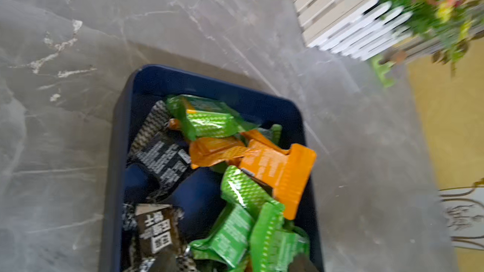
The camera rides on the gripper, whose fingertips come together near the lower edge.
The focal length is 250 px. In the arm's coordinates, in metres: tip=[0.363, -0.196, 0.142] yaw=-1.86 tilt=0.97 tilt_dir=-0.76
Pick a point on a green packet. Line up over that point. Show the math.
Green packet: at (207, 118)
Spot straight below the gripper: (148, 248)
Gap right in the picture ≈ 0.043 m
Gap up in the picture ≈ 0.100 m
Picture right, in the arm's axes = (cos(yaw), sin(yaw)) = (cos(-1.86), sin(-1.86)) = (-0.285, -0.958)
Picture up, in the arm's axes = (-sin(yaw), cos(yaw)) = (0.958, -0.285)
Move = gap right * picture right + gap up * picture up = 0.043 * (-0.285, -0.958) + 0.100 * (0.958, -0.285) = (0.084, -0.070) m
Goal = tip + move = (0.363, -0.196) + (0.084, -0.070) = (0.447, -0.266) m
Length of the move = sqrt(0.084^2 + (-0.070)^2) = 0.109 m
Lined up before the move (within 0.02 m)? 0.109 >= 0.02, so no
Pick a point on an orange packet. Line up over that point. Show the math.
Orange packet: at (209, 150)
Spot straight below the gripper: (148, 248)
Gap right in the picture ≈ 0.046 m
Gap up in the picture ≈ 0.072 m
Picture right, in the arm's axes = (cos(yaw), sin(yaw)) = (cos(-1.86), sin(-1.86)) = (-0.285, -0.958)
Picture up, in the arm's axes = (-sin(yaw), cos(yaw)) = (0.958, -0.285)
Move = gap right * picture right + gap up * picture up = 0.046 * (-0.285, -0.958) + 0.072 * (0.958, -0.285) = (0.056, -0.065) m
Goal = tip + move = (0.363, -0.196) + (0.056, -0.065) = (0.419, -0.261) m
Length of the move = sqrt(0.056^2 + (-0.065)^2) = 0.086 m
Lined up before the move (within 0.02 m)? 0.086 >= 0.02, so no
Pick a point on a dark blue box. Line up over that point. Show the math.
Dark blue box: at (158, 81)
Spot straight below the gripper: (148, 248)
Gap right in the picture ≈ -0.004 m
Gap up in the picture ≈ 0.123 m
Picture right, in the arm's axes = (cos(yaw), sin(yaw)) = (cos(-1.86), sin(-1.86)) = (-0.285, -0.958)
Picture up, in the arm's axes = (-sin(yaw), cos(yaw)) = (0.958, -0.285)
Move = gap right * picture right + gap up * picture up = -0.004 * (-0.285, -0.958) + 0.123 * (0.958, -0.285) = (0.119, -0.031) m
Goal = tip + move = (0.363, -0.196) + (0.119, -0.031) = (0.482, -0.227) m
Length of the move = sqrt(0.119^2 + (-0.031)^2) = 0.123 m
Lined up before the move (within 0.02 m)? 0.123 >= 0.02, so no
